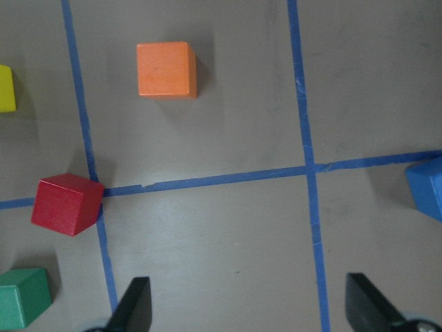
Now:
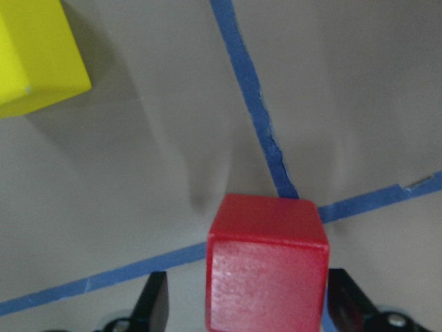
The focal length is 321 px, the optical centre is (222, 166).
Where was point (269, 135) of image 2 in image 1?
[90, 150]
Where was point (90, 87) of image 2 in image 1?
[14, 110]
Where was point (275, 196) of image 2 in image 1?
[88, 178]
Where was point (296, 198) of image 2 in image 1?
[97, 182]
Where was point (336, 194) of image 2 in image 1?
[114, 184]
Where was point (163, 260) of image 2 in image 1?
[29, 200]
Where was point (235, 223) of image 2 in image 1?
[55, 180]
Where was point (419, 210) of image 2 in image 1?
[148, 198]
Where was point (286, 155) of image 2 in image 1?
[96, 161]
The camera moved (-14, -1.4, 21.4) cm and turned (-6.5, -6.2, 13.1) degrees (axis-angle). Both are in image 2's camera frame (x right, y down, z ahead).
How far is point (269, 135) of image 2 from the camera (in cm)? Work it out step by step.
In image 1: (90, 150)
Lens distortion: small
Corrected for the turn = (90, 150) rotated by (6.5, 6.2, -13.1) degrees = (124, 140)
Disparity in x = 124 - 269 = -145 px
Pixels from centre = 124 - 222 = -98 px
Depth = (focal length · move right - pixels from centre · move ahead) / disparity = (321 · (-14) - (-98) · 21.4) / (-145) = (-4494 - (-2097.2)) / (-145) = -2396.8 / (-145) = 16.5 cm
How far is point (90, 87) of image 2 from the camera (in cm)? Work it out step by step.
In image 1: (14, 110)
Lens distortion: small
Corrected for the turn = (14, 110) rotated by (6.5, 6.2, -13.1) degrees = (46, 120)
Disparity in x = 46 - 90 = -44 px
Pixels from centre = 46 - 222 = -176 px
Depth = (focal length · move right - pixels from centre · move ahead) / disparity = (321 · (-14) - (-176) · 21.4) / (-44) = (-4494 - (-3766.4)) / (-44) = -727.6 / (-44) = 16.5 cm
